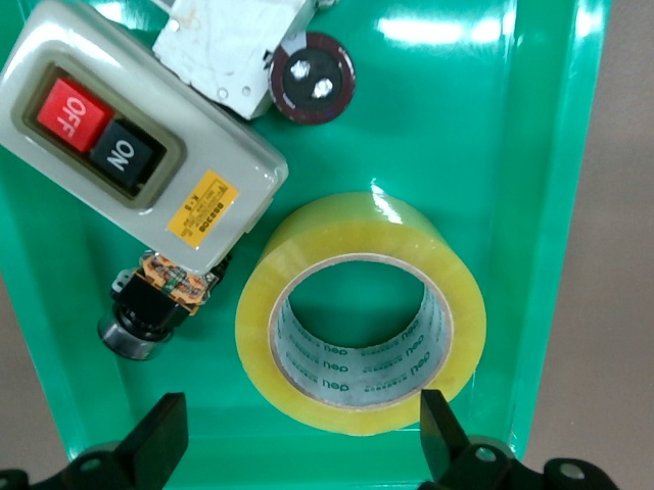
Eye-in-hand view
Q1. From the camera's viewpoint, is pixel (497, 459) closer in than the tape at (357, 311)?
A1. yes

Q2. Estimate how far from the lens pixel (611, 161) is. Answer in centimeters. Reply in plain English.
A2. Seen from the camera, pixel (611, 161) lies at a depth of 19.7 cm.

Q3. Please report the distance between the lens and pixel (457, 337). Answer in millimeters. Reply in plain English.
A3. Pixel (457, 337) has a depth from the camera of 176 mm.

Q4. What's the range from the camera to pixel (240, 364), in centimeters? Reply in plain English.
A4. From where the picture was taken, pixel (240, 364) is about 23.8 cm away.

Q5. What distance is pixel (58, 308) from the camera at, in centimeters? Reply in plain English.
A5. Relative to the camera, pixel (58, 308) sits at a depth of 19.6 cm.

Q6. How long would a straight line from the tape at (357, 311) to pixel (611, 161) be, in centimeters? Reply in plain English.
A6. The vector from the tape at (357, 311) to pixel (611, 161) has a length of 15.2 cm.

